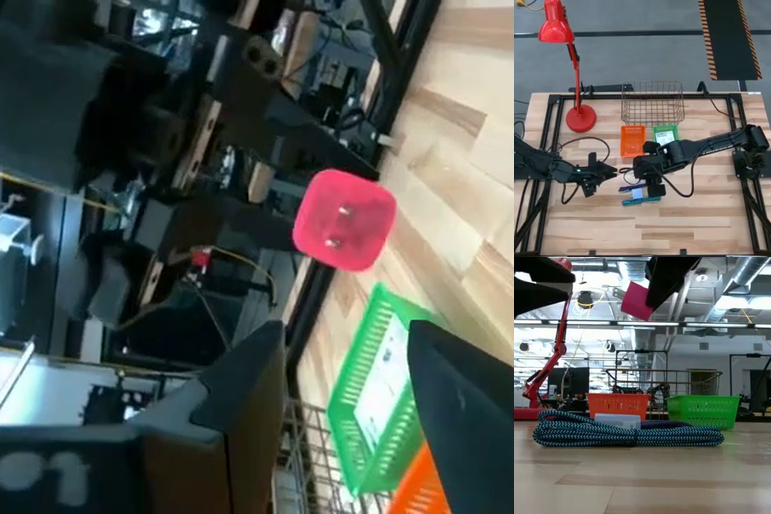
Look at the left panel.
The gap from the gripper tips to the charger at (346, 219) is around 7.2 centimeters.
